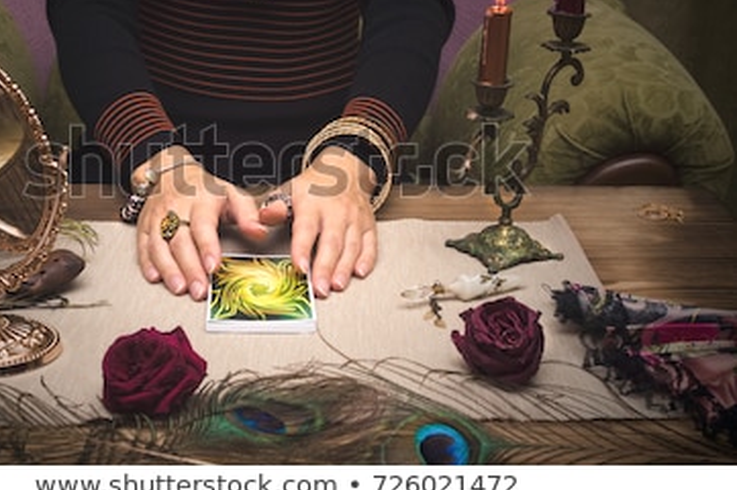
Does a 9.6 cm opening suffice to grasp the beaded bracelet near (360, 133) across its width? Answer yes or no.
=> Yes
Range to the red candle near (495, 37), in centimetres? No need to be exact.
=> Roughly 140 cm
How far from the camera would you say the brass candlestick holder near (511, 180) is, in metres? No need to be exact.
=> Roughly 1.54 m
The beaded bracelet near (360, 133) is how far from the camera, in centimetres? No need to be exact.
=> Roughly 156 cm
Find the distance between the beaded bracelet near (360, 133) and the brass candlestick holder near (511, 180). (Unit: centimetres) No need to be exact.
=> Roughly 14 cm
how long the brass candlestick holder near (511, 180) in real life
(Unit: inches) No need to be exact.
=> Roughly 9 in
